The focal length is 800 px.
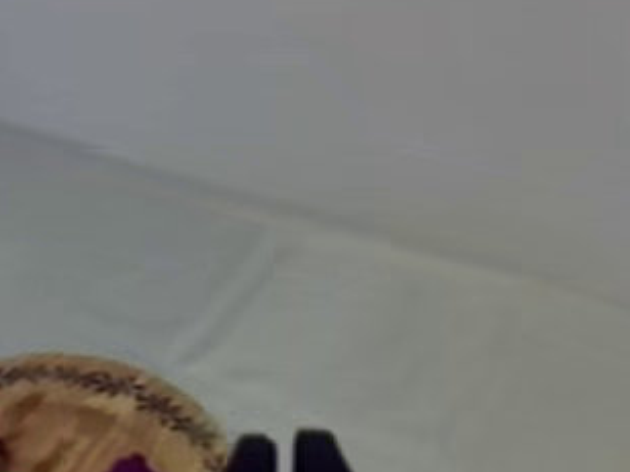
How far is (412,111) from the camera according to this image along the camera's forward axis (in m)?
0.662

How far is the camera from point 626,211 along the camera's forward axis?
2.050 feet

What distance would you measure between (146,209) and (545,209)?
371mm

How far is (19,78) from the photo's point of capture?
83.3cm

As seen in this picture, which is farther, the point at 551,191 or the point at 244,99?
the point at 244,99

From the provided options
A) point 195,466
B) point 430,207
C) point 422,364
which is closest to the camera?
point 195,466

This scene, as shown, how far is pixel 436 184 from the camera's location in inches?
27.23

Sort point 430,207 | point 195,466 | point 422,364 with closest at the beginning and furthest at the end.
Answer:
point 195,466
point 422,364
point 430,207

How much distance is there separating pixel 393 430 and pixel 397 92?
279 mm

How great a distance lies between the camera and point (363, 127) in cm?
69.1

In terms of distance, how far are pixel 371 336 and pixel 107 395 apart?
215mm

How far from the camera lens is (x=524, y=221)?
0.671 m

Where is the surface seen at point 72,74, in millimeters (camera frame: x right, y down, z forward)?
(-254, -171, 798)

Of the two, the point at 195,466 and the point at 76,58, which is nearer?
the point at 195,466

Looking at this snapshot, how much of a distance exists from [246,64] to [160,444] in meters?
0.348

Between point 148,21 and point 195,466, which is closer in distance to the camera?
point 195,466

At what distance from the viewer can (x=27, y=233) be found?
723 mm

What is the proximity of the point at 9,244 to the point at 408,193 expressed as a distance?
37.3 centimetres

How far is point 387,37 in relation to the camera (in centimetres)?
63.5

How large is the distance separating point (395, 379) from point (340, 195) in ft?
0.668

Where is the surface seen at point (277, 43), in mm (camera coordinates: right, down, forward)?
(-33, -168, 681)

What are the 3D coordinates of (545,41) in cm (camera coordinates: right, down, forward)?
(17.6, -15.0, 58.0)

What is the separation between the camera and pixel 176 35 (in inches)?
28.34
